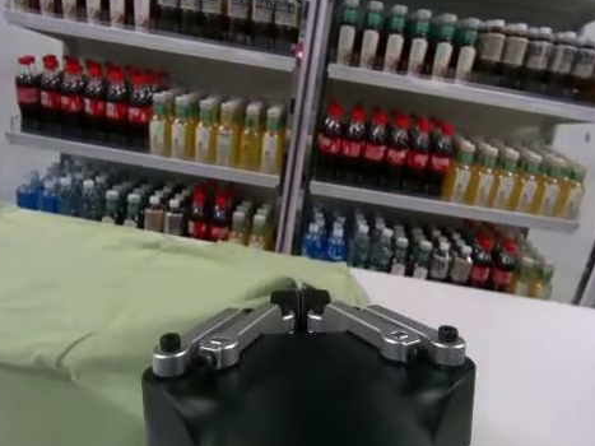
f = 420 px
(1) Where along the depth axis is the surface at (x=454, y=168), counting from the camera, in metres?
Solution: 1.312 m
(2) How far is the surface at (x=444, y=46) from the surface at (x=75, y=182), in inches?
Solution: 49.8 in
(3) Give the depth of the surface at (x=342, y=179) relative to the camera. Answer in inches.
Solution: 53.4 in
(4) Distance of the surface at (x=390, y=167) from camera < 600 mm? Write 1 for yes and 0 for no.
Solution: 0
